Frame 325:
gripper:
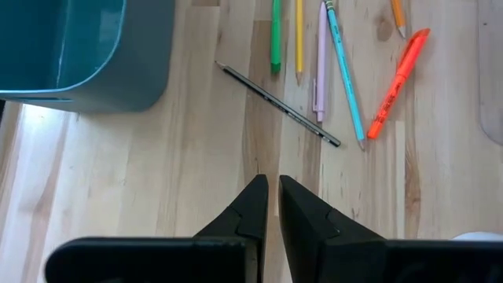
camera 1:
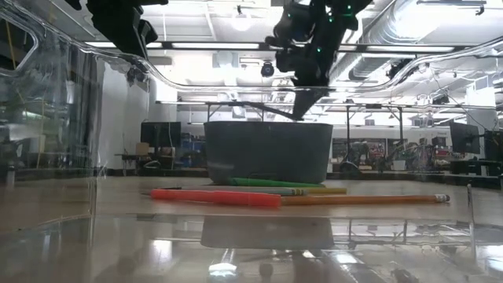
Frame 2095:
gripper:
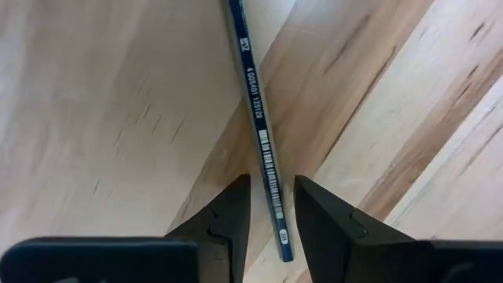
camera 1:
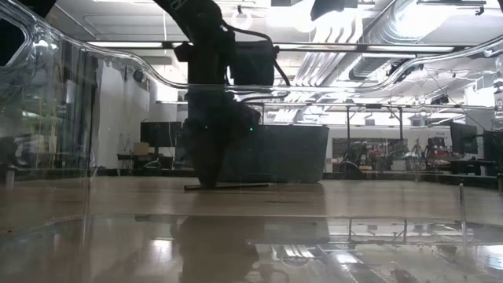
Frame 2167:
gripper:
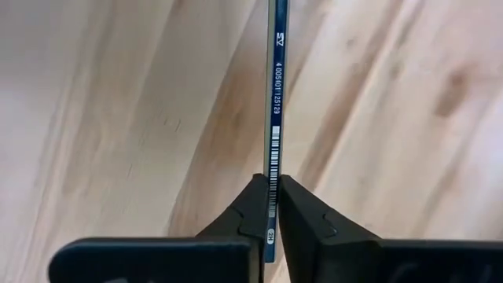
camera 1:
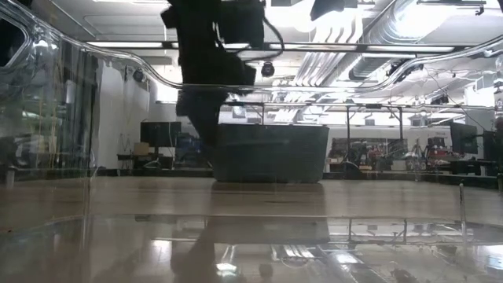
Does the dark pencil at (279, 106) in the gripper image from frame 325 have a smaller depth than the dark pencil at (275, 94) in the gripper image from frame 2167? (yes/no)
no
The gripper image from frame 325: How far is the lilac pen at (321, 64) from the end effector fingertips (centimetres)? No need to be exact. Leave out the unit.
22
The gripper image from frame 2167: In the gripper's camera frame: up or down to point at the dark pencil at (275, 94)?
up
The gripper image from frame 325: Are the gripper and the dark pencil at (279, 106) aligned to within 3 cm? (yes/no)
yes
